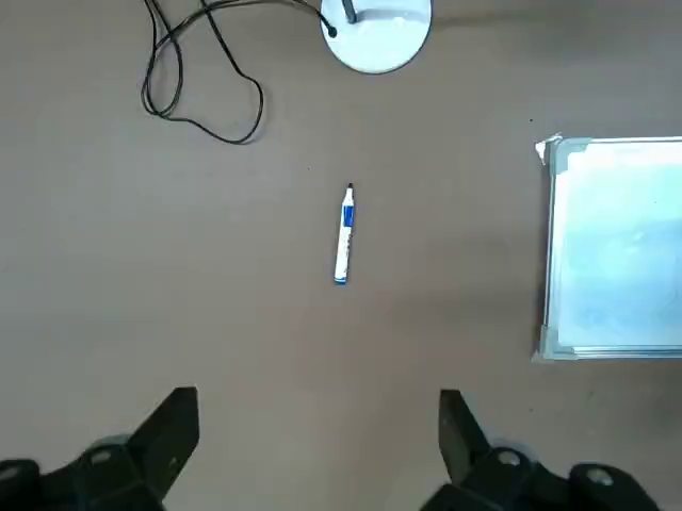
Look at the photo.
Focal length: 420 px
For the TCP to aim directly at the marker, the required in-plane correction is 0.9 cm to the right and 7.5 cm up.
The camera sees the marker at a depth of 55.5 cm.
